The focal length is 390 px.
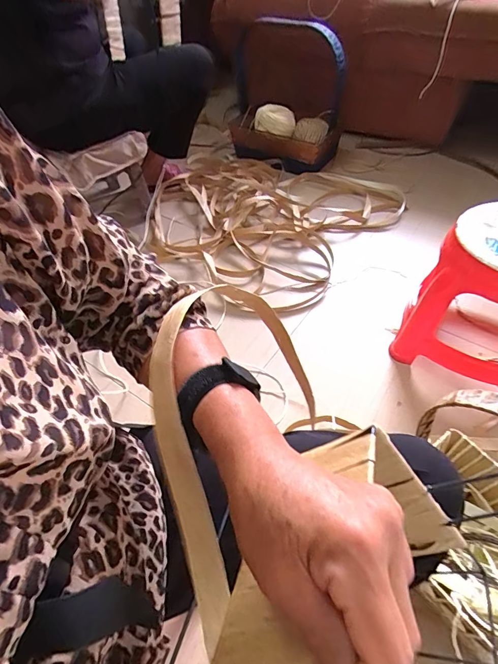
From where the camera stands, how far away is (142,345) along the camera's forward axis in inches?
12.02

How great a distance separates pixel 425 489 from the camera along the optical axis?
319 millimetres

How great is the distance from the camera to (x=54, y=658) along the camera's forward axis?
0.219 m

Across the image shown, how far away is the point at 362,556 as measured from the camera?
6.36 inches

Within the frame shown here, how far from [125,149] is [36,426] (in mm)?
1212

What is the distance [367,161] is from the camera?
5.681ft

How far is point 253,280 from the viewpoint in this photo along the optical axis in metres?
1.216

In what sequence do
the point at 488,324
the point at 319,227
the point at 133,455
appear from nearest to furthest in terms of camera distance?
the point at 133,455 < the point at 488,324 < the point at 319,227

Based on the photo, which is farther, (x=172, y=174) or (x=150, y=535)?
(x=172, y=174)

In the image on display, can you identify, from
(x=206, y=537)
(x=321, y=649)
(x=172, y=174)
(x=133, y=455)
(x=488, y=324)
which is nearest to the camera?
(x=321, y=649)

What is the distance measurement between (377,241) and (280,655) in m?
1.281

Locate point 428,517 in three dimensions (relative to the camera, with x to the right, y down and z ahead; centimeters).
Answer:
(15.6, 16.1, 33.5)

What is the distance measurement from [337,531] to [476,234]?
2.617 ft

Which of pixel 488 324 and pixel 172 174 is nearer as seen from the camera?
pixel 488 324

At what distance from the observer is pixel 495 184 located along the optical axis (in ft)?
5.125

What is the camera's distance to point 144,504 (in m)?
0.360

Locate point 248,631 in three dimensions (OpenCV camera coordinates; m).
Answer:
(0.000, 0.179, 0.230)

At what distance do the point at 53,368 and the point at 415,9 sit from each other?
174.6 cm

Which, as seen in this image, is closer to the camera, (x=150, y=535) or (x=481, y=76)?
(x=150, y=535)

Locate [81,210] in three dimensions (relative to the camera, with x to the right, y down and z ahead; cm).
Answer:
(-11.6, -8.4, 26.6)

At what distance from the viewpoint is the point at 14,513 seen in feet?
0.611

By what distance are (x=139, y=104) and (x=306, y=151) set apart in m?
0.624

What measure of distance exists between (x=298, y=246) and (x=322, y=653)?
3.916ft
